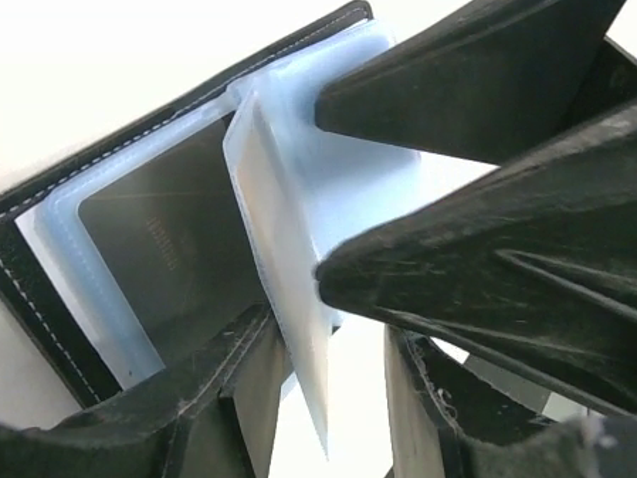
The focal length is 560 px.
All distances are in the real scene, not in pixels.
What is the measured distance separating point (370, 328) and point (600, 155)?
0.499ft

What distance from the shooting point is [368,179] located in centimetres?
20.2

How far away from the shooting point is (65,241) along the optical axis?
0.129 metres

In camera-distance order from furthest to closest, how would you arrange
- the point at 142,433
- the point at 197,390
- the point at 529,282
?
the point at 529,282, the point at 197,390, the point at 142,433

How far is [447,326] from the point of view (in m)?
0.114

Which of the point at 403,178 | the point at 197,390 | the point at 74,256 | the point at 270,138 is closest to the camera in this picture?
the point at 197,390

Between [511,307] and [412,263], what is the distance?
23 mm

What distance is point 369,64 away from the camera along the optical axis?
17.0 cm

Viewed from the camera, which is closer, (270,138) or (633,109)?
(633,109)

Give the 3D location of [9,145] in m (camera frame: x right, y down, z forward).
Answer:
(-0.066, -0.020, 0.122)

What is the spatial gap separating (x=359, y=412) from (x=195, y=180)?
0.135 meters

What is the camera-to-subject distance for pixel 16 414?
12.8 centimetres

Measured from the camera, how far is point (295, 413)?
0.204 metres

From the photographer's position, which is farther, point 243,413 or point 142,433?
point 243,413

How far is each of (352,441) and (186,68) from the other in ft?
0.537

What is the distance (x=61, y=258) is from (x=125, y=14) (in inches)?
2.40

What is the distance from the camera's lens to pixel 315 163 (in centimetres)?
18.2

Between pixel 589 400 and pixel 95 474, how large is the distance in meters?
0.101

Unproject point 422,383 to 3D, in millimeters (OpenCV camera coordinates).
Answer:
(17, 23, 87)

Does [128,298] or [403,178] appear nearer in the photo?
[128,298]

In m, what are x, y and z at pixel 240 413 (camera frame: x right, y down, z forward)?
(-0.013, 0.029, 0.091)

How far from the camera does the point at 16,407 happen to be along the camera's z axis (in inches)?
5.03

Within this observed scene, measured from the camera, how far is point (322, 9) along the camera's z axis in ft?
0.629
